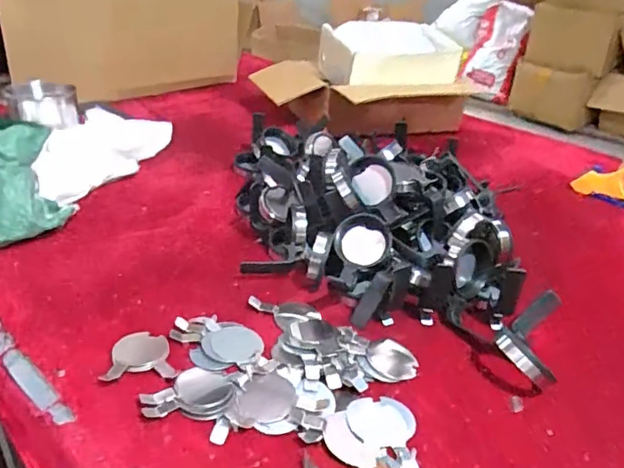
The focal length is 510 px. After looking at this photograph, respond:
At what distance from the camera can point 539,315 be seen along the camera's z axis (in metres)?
0.615

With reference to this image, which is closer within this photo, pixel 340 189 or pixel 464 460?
pixel 464 460

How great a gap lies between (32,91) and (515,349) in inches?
42.26

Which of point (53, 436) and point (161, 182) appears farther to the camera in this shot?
point (161, 182)

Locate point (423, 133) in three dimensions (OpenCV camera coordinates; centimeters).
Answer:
(27.3, -24.7, 127.3)

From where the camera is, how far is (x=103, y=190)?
871 millimetres

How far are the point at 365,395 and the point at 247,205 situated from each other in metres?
0.410

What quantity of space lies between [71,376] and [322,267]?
0.314 m

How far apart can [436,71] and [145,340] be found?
100.5 centimetres

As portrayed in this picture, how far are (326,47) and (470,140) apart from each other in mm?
417

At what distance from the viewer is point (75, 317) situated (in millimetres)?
600

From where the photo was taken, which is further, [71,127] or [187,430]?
[71,127]

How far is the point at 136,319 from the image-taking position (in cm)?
59.5

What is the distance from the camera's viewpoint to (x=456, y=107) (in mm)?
1228

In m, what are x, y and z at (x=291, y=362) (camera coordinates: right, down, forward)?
(-0.022, 0.135, 0.535)

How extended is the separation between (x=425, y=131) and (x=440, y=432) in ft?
2.982

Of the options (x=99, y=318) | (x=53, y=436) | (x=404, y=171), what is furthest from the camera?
(x=404, y=171)

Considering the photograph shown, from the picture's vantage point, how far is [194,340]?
56.0cm

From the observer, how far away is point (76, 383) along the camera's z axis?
0.493m

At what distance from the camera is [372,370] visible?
544 millimetres

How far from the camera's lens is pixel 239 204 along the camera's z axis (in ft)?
2.758

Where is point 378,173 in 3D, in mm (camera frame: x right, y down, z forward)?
(94, -85, 726)

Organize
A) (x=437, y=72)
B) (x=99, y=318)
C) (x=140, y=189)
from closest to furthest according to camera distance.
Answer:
(x=99, y=318) → (x=140, y=189) → (x=437, y=72)
